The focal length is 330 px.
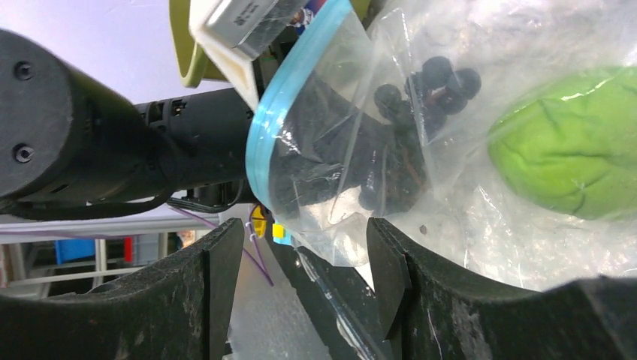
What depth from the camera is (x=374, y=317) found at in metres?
0.33

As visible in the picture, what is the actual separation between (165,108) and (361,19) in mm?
219

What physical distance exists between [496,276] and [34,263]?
3.62 m

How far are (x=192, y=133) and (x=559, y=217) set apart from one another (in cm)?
21.3

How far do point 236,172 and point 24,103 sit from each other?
102 mm

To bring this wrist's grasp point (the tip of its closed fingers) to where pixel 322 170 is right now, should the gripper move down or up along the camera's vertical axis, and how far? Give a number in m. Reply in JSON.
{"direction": "up", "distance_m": 0.025}

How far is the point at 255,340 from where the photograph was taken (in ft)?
2.12

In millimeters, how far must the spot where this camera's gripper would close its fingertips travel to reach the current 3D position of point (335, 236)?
62

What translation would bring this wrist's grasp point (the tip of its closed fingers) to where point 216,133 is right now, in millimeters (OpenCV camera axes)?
(-50, -45, 29)

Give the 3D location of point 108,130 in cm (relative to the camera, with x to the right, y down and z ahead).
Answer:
(-8.3, -2.0, 12.6)

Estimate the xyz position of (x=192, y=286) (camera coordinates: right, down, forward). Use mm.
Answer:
(-35, 28, 88)

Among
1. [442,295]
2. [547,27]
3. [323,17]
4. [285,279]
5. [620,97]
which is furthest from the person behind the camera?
[285,279]

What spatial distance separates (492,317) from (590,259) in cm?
17.5

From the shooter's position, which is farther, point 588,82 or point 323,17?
point 323,17

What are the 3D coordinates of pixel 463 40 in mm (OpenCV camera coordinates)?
(106, -105, 239)

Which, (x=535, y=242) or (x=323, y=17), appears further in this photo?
(x=535, y=242)

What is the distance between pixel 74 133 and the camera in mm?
106

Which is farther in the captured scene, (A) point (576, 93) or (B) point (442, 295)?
(A) point (576, 93)

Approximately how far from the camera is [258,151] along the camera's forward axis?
16.1 centimetres

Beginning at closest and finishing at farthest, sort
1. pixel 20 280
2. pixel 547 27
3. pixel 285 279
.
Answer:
pixel 547 27
pixel 285 279
pixel 20 280

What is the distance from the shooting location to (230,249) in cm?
12.4

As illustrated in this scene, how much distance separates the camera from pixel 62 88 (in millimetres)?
104

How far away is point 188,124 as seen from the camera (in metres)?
0.18

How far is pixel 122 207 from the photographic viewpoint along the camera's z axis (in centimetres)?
18.2

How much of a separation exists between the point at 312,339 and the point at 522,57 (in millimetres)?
401

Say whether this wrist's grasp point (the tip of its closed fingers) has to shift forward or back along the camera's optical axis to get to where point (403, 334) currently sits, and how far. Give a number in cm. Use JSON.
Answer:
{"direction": "back", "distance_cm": 5.5}

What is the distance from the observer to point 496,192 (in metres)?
0.22
